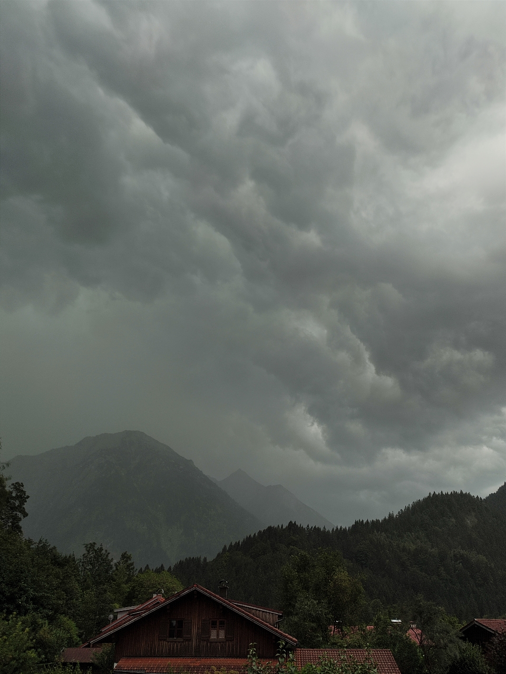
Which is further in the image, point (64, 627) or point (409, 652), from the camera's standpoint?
point (64, 627)

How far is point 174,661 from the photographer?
125ft

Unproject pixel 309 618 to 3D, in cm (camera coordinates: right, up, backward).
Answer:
(862, -4328, -6438)

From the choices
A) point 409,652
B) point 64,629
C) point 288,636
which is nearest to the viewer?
point 288,636

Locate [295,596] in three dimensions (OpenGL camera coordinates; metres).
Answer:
(7.57, -45.86, -73.88)

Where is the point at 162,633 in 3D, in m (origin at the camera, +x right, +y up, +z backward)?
(-8.64, -28.40, -40.06)

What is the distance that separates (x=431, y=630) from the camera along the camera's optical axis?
150 feet

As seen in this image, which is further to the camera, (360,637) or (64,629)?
(64,629)

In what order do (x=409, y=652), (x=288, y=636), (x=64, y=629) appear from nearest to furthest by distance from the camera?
(x=288, y=636), (x=409, y=652), (x=64, y=629)

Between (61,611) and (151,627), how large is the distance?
5292 cm

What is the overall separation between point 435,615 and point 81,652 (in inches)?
2207

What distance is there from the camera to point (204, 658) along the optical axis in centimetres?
3884

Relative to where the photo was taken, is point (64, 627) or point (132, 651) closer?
point (132, 651)

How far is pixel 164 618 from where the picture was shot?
133ft

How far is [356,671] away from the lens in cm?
1445

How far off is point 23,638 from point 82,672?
27328 millimetres

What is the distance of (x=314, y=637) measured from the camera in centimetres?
6184

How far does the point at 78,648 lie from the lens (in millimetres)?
66875

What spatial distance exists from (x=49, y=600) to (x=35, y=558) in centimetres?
2456

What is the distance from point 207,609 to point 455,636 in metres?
27.2

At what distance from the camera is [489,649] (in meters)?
34.7

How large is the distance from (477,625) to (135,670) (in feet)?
123

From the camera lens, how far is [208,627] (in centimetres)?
4003
